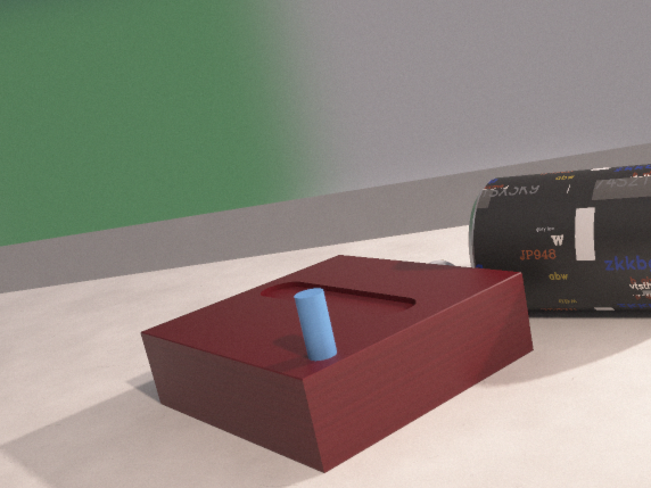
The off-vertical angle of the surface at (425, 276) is 90 degrees.
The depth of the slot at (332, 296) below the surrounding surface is 0.3 cm.
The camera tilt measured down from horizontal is 12 degrees.
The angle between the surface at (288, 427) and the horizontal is 90 degrees.
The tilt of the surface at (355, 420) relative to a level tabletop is 90 degrees.
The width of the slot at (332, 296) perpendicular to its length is 2.4 cm.
